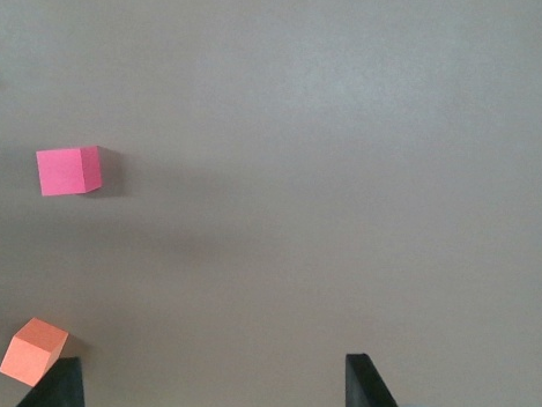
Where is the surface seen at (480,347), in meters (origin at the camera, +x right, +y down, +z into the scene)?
(0.310, 0.214, 0.682)

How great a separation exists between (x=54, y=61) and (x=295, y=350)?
1.780ft

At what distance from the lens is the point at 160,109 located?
60.9cm

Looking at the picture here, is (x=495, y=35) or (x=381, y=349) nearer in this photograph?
(x=495, y=35)

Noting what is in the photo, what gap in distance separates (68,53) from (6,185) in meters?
0.214

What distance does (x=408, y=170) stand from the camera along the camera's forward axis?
0.628m

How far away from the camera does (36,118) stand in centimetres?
61.0

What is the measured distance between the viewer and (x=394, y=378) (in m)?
0.692

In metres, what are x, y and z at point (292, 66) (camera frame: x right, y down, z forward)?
(0.029, -0.183, 0.598)

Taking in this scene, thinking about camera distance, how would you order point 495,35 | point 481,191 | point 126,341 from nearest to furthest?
1. point 495,35
2. point 481,191
3. point 126,341

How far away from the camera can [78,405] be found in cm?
14.5

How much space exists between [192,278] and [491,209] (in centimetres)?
43.7

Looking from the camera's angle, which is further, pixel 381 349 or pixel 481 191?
pixel 381 349

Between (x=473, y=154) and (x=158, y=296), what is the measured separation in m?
0.492

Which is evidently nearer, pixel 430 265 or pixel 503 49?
pixel 503 49

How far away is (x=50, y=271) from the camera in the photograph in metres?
0.657

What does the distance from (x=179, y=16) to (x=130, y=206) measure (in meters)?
0.271

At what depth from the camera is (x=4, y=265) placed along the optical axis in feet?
2.148

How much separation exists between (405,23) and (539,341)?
1.638 ft

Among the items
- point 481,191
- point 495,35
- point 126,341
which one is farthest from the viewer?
point 126,341

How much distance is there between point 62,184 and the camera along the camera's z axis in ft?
1.857

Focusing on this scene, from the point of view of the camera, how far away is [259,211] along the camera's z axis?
63.9 centimetres

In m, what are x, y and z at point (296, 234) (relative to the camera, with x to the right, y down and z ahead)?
(0.036, 0.044, 0.646)
